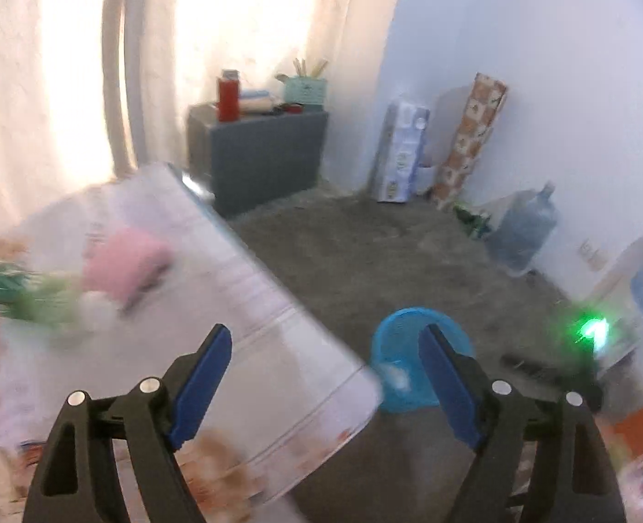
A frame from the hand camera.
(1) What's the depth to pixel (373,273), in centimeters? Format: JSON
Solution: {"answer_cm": 100}
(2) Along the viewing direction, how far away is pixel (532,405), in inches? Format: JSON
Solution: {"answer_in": 2}
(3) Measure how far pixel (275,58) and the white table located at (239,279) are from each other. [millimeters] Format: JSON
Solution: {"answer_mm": 1178}
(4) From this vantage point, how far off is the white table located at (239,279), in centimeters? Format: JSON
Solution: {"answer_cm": 31}
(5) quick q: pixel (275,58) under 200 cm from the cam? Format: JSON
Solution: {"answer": true}
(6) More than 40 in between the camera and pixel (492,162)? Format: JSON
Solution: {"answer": true}
